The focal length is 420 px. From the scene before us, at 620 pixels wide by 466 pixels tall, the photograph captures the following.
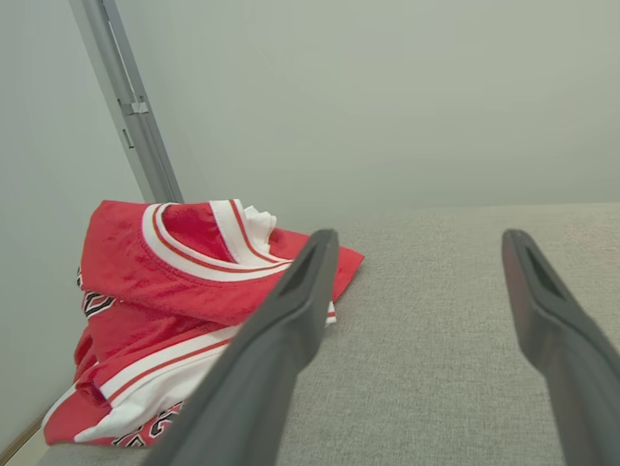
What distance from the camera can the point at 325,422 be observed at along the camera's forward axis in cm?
26.5

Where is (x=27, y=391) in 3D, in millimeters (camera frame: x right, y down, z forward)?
(-381, 216, 647)

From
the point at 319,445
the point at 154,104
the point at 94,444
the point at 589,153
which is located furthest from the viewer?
the point at 154,104

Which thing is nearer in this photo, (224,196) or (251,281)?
(251,281)

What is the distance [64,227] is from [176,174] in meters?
0.308

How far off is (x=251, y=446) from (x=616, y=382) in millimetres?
58

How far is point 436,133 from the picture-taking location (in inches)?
28.81

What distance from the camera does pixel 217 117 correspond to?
874mm

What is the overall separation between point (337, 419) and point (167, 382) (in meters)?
0.117

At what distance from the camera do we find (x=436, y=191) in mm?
783

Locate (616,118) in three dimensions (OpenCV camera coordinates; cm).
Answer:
(51.9, -19.8, 60.6)

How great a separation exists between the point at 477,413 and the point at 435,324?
81 mm

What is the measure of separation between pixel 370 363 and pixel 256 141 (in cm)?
65.6

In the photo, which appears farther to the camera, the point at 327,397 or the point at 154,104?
the point at 154,104

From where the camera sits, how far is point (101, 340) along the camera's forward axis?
0.335 metres

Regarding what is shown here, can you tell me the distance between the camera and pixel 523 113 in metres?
0.659

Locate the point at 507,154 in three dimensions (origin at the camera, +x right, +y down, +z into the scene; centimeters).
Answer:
(36.1, -14.5, 70.1)

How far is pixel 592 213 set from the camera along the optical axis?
1.318ft

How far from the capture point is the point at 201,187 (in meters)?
0.969

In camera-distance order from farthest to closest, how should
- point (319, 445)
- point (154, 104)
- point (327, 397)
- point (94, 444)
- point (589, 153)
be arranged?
point (154, 104), point (589, 153), point (94, 444), point (327, 397), point (319, 445)

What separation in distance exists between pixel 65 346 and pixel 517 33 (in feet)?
2.815

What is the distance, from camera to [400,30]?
67.6cm

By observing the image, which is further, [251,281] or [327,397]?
[251,281]
